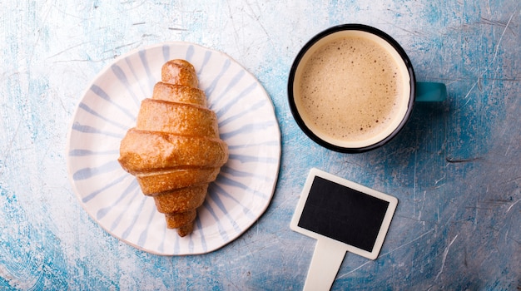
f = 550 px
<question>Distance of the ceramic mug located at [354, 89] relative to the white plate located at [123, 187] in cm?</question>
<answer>19.3</answer>
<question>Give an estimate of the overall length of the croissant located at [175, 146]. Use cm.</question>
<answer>12.3</answer>
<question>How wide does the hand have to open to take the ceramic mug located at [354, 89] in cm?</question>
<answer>9.1</answer>
